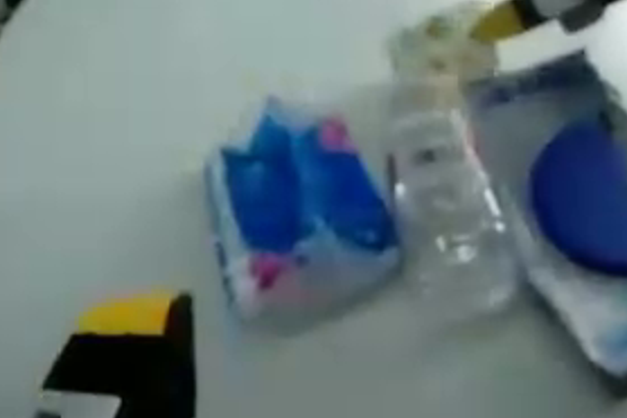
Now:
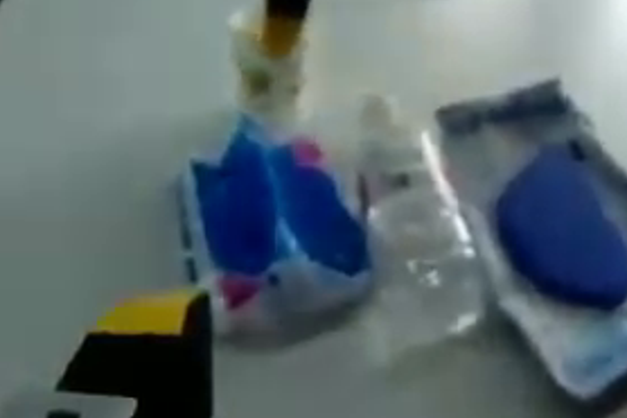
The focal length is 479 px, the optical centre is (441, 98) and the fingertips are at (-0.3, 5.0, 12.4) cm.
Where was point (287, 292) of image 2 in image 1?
[315, 271]
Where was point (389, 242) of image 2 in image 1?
[417, 219]
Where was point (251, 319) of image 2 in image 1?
[279, 300]
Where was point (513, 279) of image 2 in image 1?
[543, 252]
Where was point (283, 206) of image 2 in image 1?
[310, 187]
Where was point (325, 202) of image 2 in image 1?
[353, 181]
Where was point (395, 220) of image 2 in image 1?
[423, 196]
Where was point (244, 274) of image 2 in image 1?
[274, 254]
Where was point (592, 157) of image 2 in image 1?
[621, 127]
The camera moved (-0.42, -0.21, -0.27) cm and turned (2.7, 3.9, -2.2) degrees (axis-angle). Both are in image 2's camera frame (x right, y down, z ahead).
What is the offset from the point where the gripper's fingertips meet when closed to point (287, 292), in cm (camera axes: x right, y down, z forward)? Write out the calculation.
Match in image 1: (315, 271)
Lens distortion: too large to triangulate
Depth: about 21.7 cm
Right of the camera: about -7.7 cm
Down from the camera: about 9.7 cm
Offset = (right, down, depth) - fingertips = (-7.7, 9.7, 21.7) - (-0.3, 5.0, 12.4) = (-7.4, 4.7, 9.3) cm
Between the fingers? no
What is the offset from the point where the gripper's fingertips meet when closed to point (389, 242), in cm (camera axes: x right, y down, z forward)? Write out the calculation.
Match in image 1: (417, 219)
Lens distortion: too large to triangulate
Depth: about 24.5 cm
Right of the camera: about -2.8 cm
Down from the camera: about 7.6 cm
Offset = (right, down, depth) - fingertips = (-2.8, 7.6, 24.5) - (-0.3, 5.0, 12.4) = (-2.5, 2.6, 12.1) cm
Between the fingers? no
